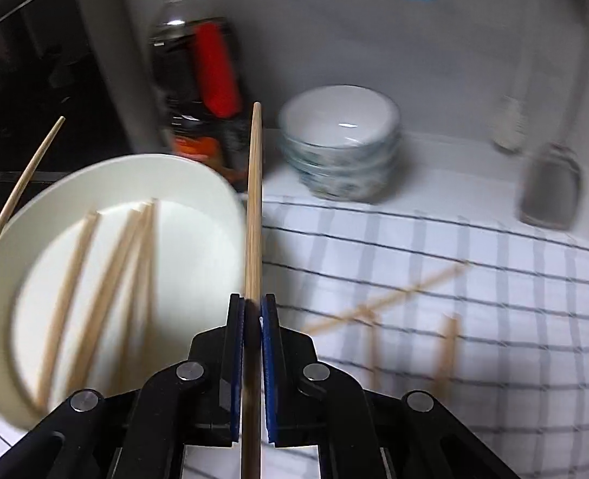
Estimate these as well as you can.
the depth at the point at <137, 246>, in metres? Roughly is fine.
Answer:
Approximately 0.31 metres.
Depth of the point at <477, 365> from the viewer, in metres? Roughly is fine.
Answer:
0.24 metres.
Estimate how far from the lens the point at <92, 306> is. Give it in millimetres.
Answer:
I'd say 265 millimetres.
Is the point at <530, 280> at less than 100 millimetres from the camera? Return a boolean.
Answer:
false
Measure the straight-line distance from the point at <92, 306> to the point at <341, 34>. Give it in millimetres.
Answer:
381 millimetres
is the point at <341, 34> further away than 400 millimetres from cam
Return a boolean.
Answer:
false
